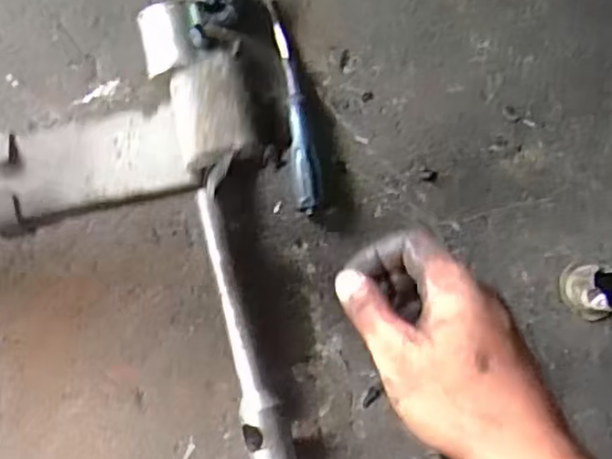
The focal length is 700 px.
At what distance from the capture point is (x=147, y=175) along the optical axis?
19.18 inches

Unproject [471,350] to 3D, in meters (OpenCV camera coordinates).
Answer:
(0.084, 0.062, 0.366)

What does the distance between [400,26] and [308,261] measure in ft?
0.799

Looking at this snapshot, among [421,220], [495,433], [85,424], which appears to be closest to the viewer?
[495,433]

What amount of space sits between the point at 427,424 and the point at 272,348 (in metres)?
0.247

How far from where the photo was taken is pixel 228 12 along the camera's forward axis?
61.3cm

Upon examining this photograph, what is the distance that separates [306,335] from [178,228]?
0.477 feet

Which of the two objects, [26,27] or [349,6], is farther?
[349,6]

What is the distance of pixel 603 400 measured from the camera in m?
0.656

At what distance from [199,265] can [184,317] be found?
0.047m

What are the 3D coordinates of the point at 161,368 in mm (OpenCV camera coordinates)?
(-123, 119, 586)

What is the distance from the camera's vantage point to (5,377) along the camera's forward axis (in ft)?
1.836

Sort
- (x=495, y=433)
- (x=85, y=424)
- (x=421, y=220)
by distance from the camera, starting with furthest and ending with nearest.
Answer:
1. (x=421, y=220)
2. (x=85, y=424)
3. (x=495, y=433)

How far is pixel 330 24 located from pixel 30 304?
1.230 ft

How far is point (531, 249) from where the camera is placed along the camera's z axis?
673 mm

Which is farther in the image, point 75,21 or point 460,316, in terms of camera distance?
point 75,21

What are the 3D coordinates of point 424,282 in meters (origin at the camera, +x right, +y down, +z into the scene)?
(0.066, 0.030, 0.402)

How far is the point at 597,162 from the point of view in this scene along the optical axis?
69.6 cm

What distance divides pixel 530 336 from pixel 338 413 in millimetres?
194

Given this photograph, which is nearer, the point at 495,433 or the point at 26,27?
the point at 495,433

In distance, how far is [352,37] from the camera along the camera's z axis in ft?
2.200

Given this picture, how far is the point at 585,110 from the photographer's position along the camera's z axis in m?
0.705

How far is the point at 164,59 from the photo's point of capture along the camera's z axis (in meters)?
0.584
